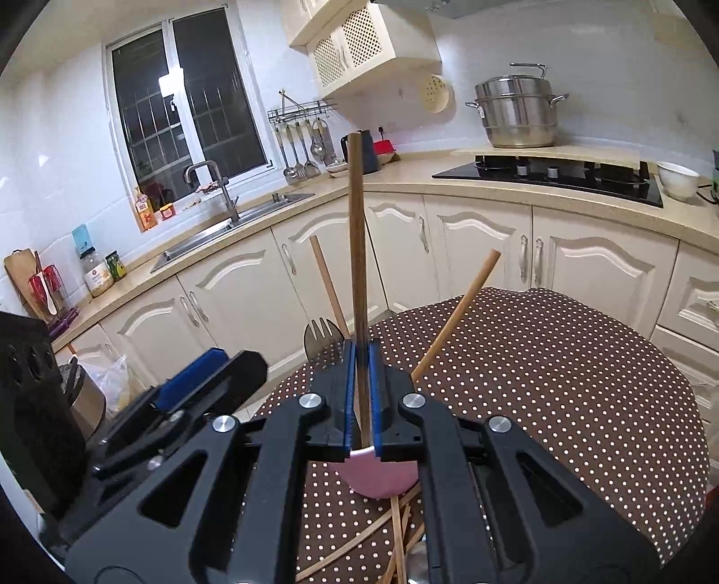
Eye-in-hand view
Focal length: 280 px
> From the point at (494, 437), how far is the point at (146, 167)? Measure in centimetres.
I'd say 186.7 centimetres.
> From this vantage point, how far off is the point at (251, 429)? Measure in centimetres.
Looks like 7.0 centimetres.
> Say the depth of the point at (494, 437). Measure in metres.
Maybe 0.059 metres.
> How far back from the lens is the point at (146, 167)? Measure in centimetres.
It's about 118.6 centimetres away.
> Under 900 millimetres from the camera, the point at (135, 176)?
No.
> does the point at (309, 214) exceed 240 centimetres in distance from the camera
No.
